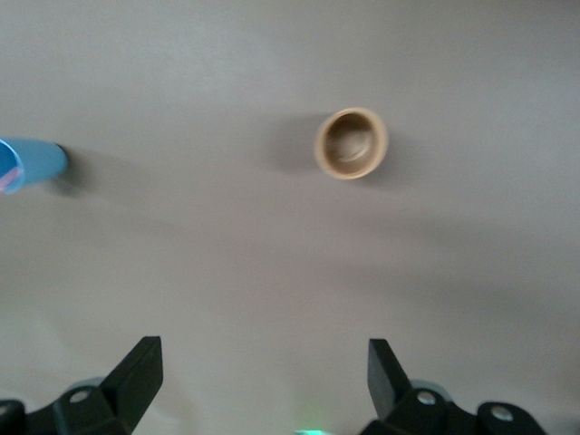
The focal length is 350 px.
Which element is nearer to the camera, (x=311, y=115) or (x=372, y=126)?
(x=372, y=126)

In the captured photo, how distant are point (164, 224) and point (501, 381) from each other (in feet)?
2.141

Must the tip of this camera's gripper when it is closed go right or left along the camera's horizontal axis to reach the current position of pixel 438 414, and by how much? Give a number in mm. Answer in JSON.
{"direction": "right", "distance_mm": 52}

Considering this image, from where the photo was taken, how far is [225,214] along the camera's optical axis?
59.1 cm

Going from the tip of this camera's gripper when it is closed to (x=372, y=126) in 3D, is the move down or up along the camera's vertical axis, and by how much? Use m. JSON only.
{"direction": "up", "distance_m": 0.178}

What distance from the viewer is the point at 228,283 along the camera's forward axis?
625 millimetres

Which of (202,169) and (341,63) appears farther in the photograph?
(202,169)

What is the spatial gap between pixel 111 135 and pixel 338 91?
0.378 metres

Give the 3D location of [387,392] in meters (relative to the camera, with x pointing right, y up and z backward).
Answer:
(0.033, -0.060, -0.121)

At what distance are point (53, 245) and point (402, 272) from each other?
63.4 cm

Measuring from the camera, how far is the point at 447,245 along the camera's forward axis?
56.0 centimetres

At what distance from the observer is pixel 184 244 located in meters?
0.615

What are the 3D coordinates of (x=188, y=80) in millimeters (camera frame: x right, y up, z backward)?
(-160, 215, -540)

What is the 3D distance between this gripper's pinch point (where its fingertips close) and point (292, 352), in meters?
0.519

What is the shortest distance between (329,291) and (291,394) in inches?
9.19

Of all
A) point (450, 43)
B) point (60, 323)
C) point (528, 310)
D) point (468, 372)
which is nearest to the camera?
point (450, 43)

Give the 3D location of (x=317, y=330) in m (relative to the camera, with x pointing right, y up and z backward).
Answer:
(0.045, -0.200, -0.628)

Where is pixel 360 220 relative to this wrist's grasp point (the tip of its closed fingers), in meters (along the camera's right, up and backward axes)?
(0.120, 0.057, -0.402)

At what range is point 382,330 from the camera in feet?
2.012

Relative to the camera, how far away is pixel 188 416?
0.717 m

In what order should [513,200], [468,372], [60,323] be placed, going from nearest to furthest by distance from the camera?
[513,200]
[468,372]
[60,323]

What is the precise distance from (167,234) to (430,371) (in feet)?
1.727

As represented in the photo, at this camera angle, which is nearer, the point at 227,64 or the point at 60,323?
the point at 227,64

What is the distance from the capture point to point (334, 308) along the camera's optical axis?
61.3cm

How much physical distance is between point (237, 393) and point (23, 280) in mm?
474

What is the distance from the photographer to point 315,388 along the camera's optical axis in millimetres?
662

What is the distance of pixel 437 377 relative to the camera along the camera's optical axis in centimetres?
62.5
